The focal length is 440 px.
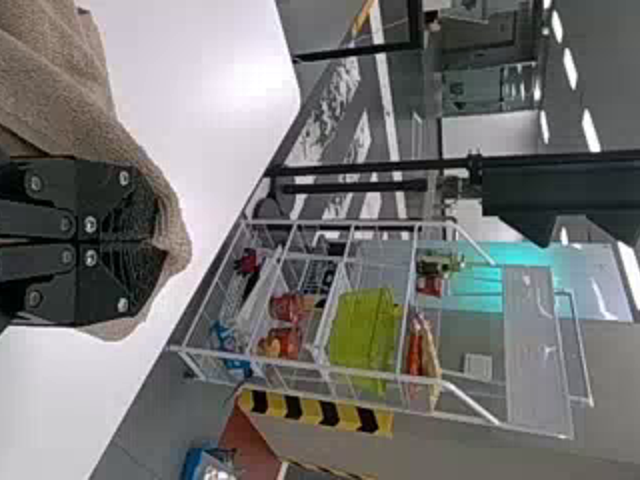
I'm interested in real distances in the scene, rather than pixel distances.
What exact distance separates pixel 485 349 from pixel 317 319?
0.858m

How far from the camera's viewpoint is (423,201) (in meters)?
8.025

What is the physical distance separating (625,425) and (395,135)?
5.134 m

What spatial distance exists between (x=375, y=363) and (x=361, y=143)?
3.373 metres

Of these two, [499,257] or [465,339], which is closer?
[465,339]

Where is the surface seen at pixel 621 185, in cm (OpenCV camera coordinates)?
(126.3, -23.1, 183.0)

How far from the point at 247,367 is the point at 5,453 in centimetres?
131.4

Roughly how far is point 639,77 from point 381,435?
557.2 centimetres

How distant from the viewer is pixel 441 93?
1116.5cm

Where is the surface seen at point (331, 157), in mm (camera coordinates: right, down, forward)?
(88, -688, 3602)

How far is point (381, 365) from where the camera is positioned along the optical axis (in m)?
1.542

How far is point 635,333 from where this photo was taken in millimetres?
2047

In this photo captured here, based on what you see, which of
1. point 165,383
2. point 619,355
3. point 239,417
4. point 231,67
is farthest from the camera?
point 239,417

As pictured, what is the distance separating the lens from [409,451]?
2131mm

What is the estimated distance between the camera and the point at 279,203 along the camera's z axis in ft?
8.553

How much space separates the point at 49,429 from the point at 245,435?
2.179 metres

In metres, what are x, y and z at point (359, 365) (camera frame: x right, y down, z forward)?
(0.130, 0.421, 1.467)

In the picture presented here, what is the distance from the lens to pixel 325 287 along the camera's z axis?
262.8 centimetres

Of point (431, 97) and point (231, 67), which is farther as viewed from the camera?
point (431, 97)

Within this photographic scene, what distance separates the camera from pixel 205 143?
589mm

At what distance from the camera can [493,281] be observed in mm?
2227

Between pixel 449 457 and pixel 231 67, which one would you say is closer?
pixel 231 67

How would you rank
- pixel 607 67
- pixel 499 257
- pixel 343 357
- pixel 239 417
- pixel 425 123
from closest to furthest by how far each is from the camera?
pixel 343 357, pixel 239 417, pixel 499 257, pixel 607 67, pixel 425 123
